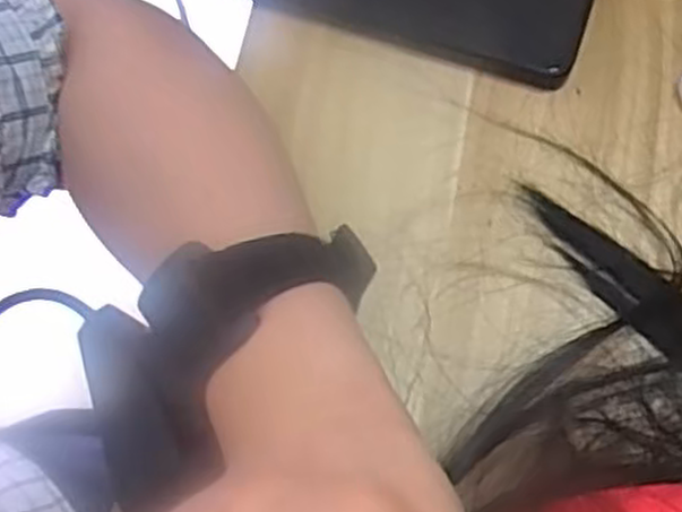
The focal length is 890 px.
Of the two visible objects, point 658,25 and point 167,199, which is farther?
point 658,25

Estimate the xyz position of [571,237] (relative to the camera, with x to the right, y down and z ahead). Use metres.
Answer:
(0.090, -0.007, 0.339)

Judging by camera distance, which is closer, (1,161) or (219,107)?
(1,161)

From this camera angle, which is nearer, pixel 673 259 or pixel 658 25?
pixel 673 259

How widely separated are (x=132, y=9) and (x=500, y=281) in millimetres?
177

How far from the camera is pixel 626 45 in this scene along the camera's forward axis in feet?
1.219

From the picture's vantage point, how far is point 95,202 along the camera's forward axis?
32.7 centimetres

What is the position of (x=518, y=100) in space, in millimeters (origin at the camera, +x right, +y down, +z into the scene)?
(74, -65, 363)

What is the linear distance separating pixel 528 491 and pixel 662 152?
0.161m

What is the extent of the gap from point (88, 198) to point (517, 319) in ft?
0.535

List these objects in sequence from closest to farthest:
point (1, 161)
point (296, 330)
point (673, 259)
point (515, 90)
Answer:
point (296, 330) → point (1, 161) → point (673, 259) → point (515, 90)

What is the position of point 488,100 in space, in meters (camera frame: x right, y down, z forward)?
(0.061, -0.065, 0.364)

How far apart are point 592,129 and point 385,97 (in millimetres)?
86

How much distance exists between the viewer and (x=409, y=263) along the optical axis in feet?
1.113

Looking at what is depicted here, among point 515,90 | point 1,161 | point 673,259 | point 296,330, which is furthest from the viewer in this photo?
point 515,90

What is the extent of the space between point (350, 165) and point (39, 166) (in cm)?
11.5

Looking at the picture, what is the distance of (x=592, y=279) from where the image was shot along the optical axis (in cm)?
33.3

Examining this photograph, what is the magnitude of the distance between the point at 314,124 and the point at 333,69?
0.095ft

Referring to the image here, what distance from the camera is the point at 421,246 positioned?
34.1 centimetres

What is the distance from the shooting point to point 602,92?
36.4 cm

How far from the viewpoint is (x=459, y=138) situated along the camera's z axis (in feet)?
1.175

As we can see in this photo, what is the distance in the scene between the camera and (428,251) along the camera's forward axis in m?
0.341

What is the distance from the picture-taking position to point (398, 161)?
35.5cm
